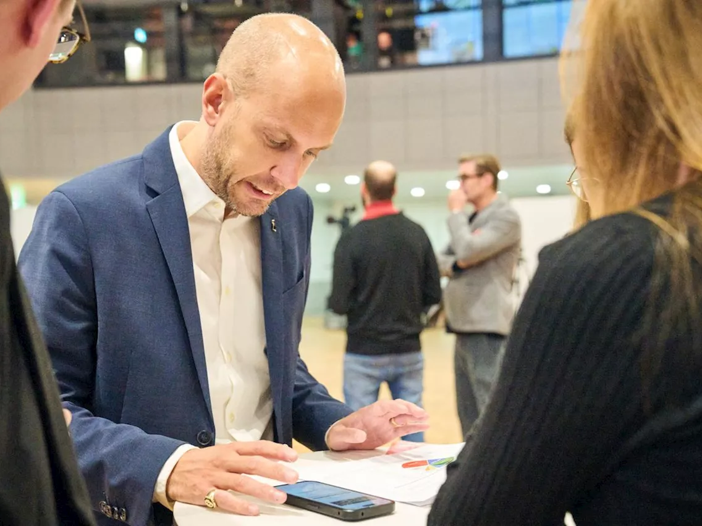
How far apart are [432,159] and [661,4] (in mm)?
11378

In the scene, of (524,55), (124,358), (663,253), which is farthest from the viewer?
(524,55)

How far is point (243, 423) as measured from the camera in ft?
6.22

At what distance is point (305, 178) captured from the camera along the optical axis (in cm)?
1361

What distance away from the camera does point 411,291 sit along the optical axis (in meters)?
4.77

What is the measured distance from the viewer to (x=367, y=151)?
12280 mm

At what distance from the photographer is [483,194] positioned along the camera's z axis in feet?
16.5

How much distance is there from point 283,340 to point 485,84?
10486mm

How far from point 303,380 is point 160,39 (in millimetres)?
11556

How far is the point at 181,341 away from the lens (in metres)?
1.72

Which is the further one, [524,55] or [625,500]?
[524,55]

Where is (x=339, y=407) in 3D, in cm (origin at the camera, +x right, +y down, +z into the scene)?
(-3, 37, 202)

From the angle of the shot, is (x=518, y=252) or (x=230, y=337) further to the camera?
(x=518, y=252)

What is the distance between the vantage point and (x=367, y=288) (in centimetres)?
474

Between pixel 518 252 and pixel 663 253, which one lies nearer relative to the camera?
pixel 663 253

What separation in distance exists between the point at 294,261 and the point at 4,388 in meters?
1.35

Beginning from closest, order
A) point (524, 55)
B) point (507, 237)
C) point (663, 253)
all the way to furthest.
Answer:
1. point (663, 253)
2. point (507, 237)
3. point (524, 55)

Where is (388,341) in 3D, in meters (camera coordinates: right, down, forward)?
(0.22, 0.47, 4.72)

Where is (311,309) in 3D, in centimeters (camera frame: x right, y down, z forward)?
(-83, 97, 1652)

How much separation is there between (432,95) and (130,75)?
4.84m

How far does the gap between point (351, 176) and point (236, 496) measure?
11.7 m

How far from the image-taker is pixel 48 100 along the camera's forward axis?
41.5ft

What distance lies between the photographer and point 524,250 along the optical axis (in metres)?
8.33
